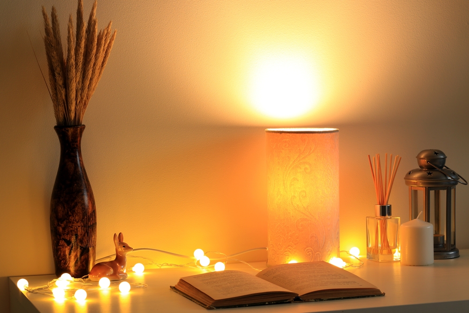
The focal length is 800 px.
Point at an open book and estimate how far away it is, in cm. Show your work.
Location: (274, 285)
Opposite edges: (172, 289), (382, 293)
Apparent size = √((382 − 172)² + (293 − 289)²) = 210 px
Real size ≈ 34.5 cm
Distance = focal length × real size / apparent size = 800 × 34.5 / 210 = 131.4 cm
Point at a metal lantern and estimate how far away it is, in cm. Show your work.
Location: (435, 199)
Opposite edges: (426, 150), (447, 258)
Apparent size = √((447 − 426)² + (258 − 150)²) = 110 px
Real size ≈ 21.6 cm
Distance = focal length × real size / apparent size = 800 × 21.6 / 110 = 157.1 cm
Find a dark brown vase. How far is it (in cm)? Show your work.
Location: (73, 209)
Opposite edges: (69, 126), (74, 277)
Apparent size = √((74 − 69)² + (277 − 126)²) = 151 px
Real size ≈ 26.7 cm
Distance = focal length × real size / apparent size = 800 × 26.7 / 151 = 141.5 cm
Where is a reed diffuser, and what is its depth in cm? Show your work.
Location: (383, 214)
Opposite edges: (382, 261), (386, 153)
Apparent size = √((386 − 382)² + (261 − 153)²) = 108 px
Real size ≈ 21.2 cm
Distance = focal length × real size / apparent size = 800 × 21.2 / 108 = 157.0 cm
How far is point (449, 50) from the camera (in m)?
1.72
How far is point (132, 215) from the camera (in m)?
1.55
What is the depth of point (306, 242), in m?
1.51
